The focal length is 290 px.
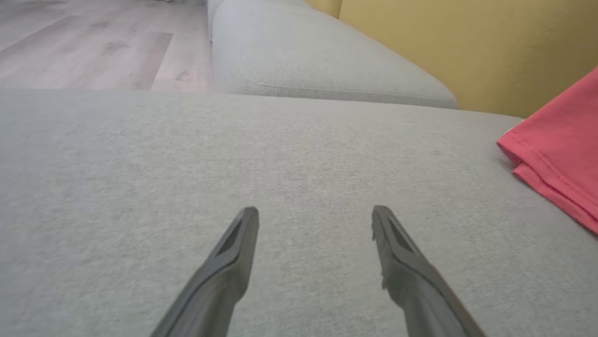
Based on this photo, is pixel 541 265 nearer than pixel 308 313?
No

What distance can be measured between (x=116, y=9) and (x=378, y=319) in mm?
3064

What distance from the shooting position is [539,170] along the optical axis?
0.881 ft

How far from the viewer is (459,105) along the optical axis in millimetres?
735

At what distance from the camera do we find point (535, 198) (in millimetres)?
256

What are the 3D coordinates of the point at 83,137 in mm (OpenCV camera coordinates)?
(-174, -25, 237)

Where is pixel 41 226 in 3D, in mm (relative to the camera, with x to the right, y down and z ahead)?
(-144, 32, 160)

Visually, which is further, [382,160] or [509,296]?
[382,160]

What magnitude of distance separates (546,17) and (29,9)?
2.987m

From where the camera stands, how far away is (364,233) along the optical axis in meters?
0.187

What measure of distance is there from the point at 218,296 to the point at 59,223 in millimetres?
151

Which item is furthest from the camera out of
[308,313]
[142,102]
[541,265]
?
[142,102]

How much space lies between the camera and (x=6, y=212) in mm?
165

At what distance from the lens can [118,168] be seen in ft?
0.681

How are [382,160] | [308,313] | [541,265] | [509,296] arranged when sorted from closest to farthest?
[308,313], [509,296], [541,265], [382,160]

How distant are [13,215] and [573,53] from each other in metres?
0.902

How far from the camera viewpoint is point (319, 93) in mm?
568

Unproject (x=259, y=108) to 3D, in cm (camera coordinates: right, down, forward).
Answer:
(-4.4, -6.6, 33.0)

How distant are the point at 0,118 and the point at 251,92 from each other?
0.360 m

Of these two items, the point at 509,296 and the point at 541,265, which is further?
the point at 541,265

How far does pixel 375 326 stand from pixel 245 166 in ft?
0.480

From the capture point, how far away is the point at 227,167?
0.224 meters

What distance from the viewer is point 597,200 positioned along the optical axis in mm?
237
